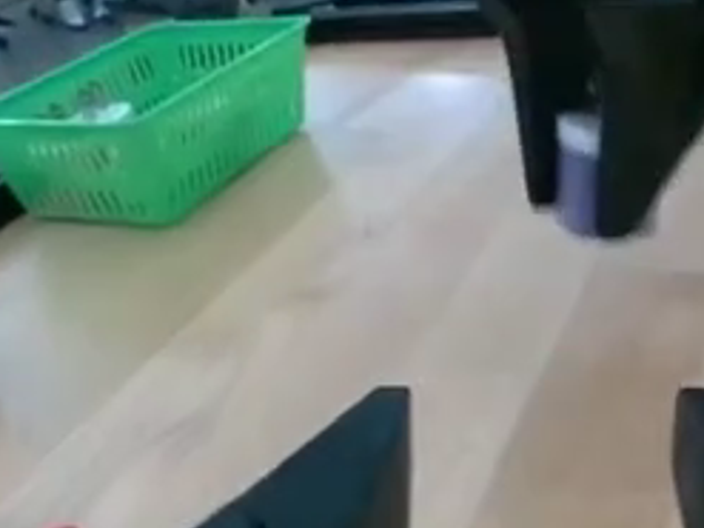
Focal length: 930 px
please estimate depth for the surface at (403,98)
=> 53 centimetres or so.
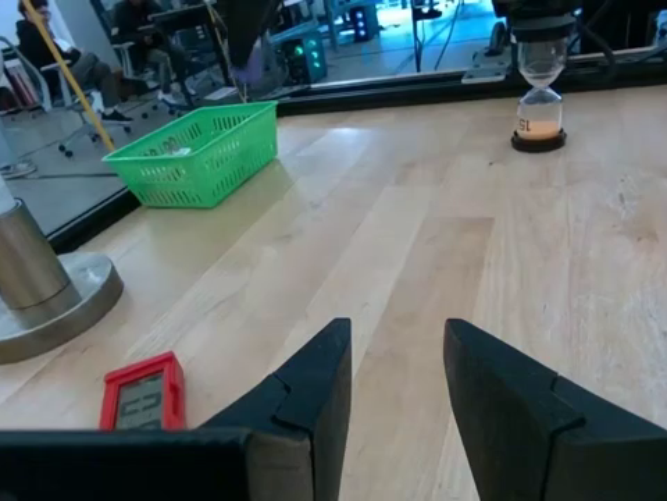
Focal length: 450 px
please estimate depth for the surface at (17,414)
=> 24 centimetres or so.
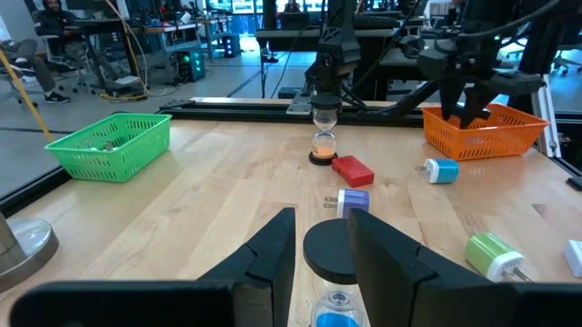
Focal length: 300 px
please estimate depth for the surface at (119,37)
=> 358 centimetres or so.
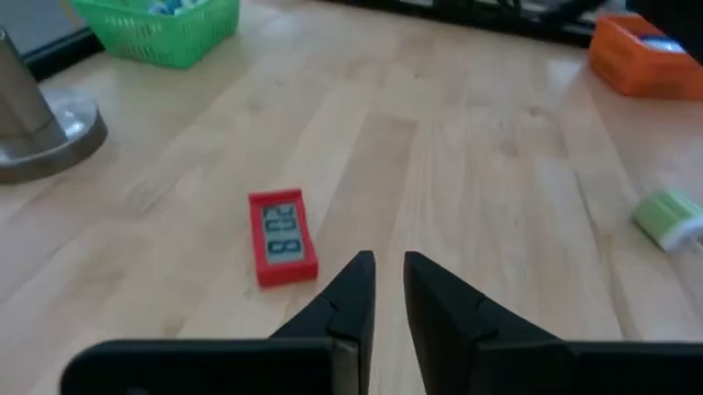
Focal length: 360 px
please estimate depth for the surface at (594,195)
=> 28 centimetres or so.
